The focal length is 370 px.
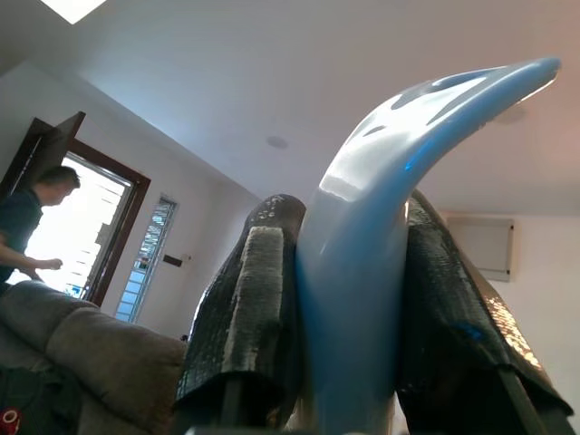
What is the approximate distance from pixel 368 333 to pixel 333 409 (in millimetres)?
17

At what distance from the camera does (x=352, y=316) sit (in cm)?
6.3

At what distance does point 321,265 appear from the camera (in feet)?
0.209

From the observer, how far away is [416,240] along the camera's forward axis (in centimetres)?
6.9

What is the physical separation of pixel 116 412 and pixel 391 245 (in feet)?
3.264

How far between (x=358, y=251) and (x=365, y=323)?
13mm

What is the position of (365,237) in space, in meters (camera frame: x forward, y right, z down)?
(0.059, 0.013, 0.004)

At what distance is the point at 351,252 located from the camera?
2.39 inches

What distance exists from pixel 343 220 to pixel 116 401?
3.257 feet

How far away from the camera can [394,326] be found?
2.57 inches

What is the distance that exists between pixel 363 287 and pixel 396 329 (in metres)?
0.011

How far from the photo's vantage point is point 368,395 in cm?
6.7

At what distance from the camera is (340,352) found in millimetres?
65

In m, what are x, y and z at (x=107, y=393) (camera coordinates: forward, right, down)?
(0.868, -0.430, 0.433)

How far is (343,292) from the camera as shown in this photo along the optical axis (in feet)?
0.205

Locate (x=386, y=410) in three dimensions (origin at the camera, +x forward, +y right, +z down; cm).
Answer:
(6.8, 1.8, 3.7)

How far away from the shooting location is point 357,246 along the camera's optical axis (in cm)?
6.0
